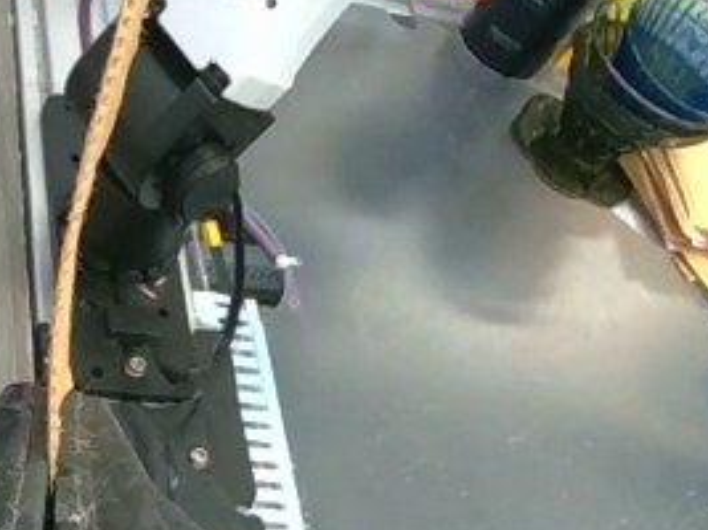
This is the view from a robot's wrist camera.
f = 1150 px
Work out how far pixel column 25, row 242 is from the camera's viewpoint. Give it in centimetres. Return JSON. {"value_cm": 60}
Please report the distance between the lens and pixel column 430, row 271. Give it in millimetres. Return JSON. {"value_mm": 733}
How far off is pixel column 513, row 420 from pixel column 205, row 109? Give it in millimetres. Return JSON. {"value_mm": 285}
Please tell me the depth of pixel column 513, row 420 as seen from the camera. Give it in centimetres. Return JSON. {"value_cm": 69}
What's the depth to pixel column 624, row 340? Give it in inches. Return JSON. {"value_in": 31}
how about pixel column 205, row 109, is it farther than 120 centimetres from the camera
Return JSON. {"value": false}
